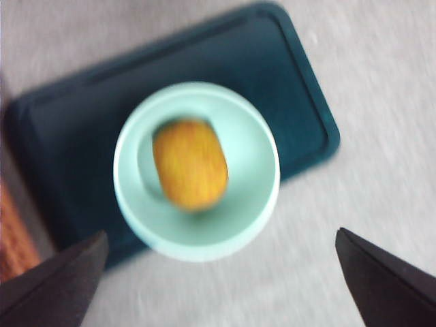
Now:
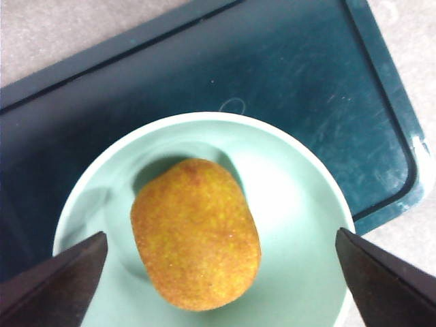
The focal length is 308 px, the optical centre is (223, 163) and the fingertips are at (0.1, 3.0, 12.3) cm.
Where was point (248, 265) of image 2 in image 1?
[220, 180]
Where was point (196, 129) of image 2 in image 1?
[193, 101]
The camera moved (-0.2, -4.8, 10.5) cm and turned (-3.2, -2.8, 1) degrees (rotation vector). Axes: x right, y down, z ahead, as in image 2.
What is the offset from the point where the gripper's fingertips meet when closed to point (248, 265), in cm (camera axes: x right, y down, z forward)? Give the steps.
In image 1: (220, 180)
Lens distortion: small
With the camera's turn undone = (220, 180) rotated by (3.2, 2.8, -1) degrees = (235, 163)
Disparity in y = 163 - 265 = -102 px
Pixels from centre = 163 - 163 = 0 px
Depth = (focal length * move down - pixels from centre * move ahead) / disparity = (308 * (-4.8) - 0 * 10.5) / (-102) = (-1478.4 - 0) / (-102) = -1478.4 / (-102) = 14.5 cm
Right of the camera = (x - centre x) * depth / focal length = (248 - 223) * 14.5 / 308 = 1.2 cm
Down from the camera = (y - centre y) * depth / focal length = (265 - 163) * 14.5 / 308 = 4.8 cm
From the fingertips = (right, down, depth) - fingertips = (1.2, 4.8, 14.5) - (0.1, 3.0, 12.3) = (1.1, 1.8, 2.2) cm
Between the fingers? no
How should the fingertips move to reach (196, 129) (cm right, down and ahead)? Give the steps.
In image 1: (193, 101)
Lens distortion: small
With the camera's turn undone = (193, 101) rotated by (3.2, 2.8, -1) degrees = (207, 84)
Disparity in y = 84 - 129 = -45 px
Pixels from centre = 84 - 163 = -79 px
Depth = (focal length * move down - pixels from centre * move ahead) / disparity = (308 * (-4.8) - (-79) * 10.5) / (-45) = (-1478.4 - (-829.5)) / (-45) = -648.9 / (-45) = 14.4 cm
Right of the camera = (x - centre x) * depth / focal length = (196 - 223) * 14.4 / 308 = -1.3 cm
Down from the camera = (y - centre y) * depth / focal length = (129 - 163) * 14.4 / 308 = -1.6 cm
From the fingertips = (right, down, depth) - fingertips = (-1.3, -1.6, 14.4) - (0.1, 3.0, 12.3) = (-1.4, -4.6, 2.1) cm
Between the fingers? no
